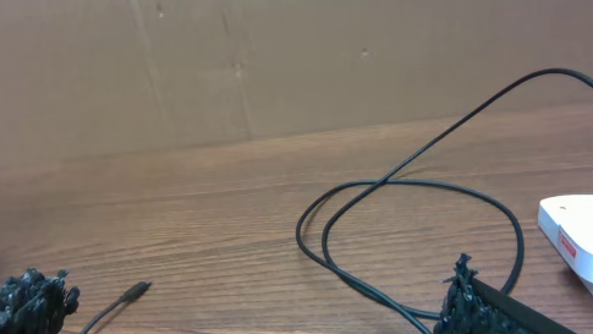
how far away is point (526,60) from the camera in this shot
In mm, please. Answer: About 562 mm.
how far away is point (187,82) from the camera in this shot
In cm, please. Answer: About 62.5 cm.
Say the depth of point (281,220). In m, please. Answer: About 0.444 m.
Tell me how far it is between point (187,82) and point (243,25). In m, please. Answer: About 0.133 m.
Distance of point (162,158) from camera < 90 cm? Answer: Yes.
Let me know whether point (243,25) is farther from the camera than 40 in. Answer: No.
